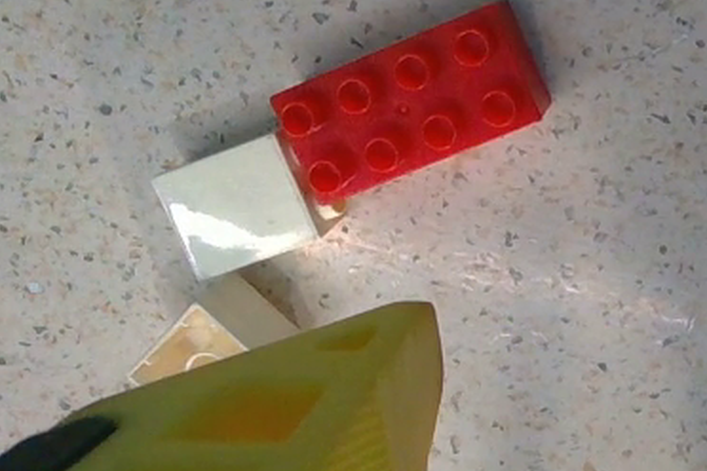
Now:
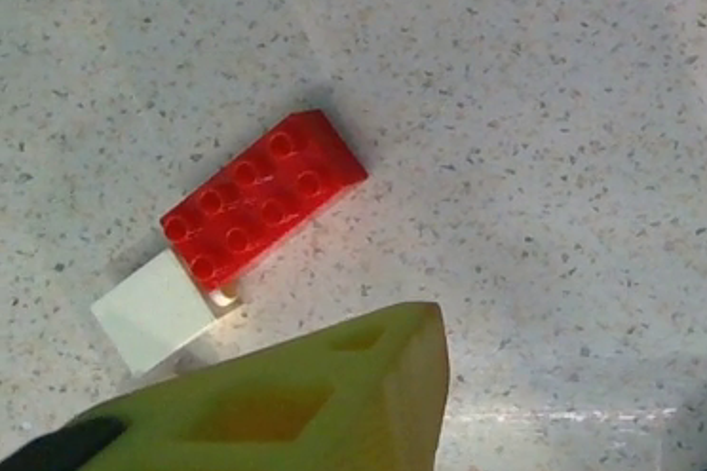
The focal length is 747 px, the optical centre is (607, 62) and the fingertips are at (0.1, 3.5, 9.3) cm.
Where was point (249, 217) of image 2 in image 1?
[401, 128]
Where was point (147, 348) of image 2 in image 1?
[219, 250]
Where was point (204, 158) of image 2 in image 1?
[330, 21]
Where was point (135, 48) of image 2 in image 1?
out of view
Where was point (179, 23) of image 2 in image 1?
out of view
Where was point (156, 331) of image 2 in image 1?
[236, 233]
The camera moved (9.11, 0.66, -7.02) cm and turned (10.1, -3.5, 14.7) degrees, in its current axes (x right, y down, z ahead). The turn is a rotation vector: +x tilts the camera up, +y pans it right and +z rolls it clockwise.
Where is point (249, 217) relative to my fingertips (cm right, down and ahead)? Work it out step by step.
Same point in image 1: (401, 128)
Lens distortion: small
Without the rotation = (401, 128) rotated by (-10.1, 3.5, -14.7) degrees = (483, 307)
Disparity in x = 483 − 249 = 234 px
Pixels from centre = 483 − 607 = -124 px
Depth = (focal length × move right − pixels from centre × move ahead) / disparity = (747 × 9.11 − (-124) × (-7.02)) / 234 = (6805.17 − 870.48) / 234 = 5934.69 / 234 = 25.4 cm
Right of the camera = (x − centre x) × depth / focal length = (249 − 607) × 25.4 / 747 = -12.2 cm
Down from the camera = (y − centre y) × depth / focal length = (217 − 62) × 25.4 / 747 = 5.3 cm
Offset = (right, down, depth) − fingertips = (-12.2, 5.3, 25.4) − (0.1, 3.5, 9.3) = (-12.3, 1.8, 16.1) cm
Is that point where the fingertips would close? no
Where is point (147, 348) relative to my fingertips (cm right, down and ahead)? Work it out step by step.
Same point in image 1: (219, 250)
Lens distortion: small
Without the rotation = (219, 250) rotated by (-10.1, 3.5, -14.7) degrees = (328, 483)
Disparity in x = 328 − 147 = 181 px
Pixels from centre = 328 − 607 = -279 px
Depth = (focal length × move right − pixels from centre × move ahead) / disparity = (747 × 9.11 − (-279) × (-7.02)) / 181 = (6805.17 − 1958.58) / 181 = 4846.59 / 181 = 26.8 cm
Right of the camera ≈ -16.7 cm
Down from the camera ≈ 10.4 cm
Offset = (right, down, depth) − fingertips = (-16.7, 10.4, 26.8) − (0.1, 3.5, 9.3) = (-16.8, 6.9, 17.5) cm
Is that point where the fingertips would close? no
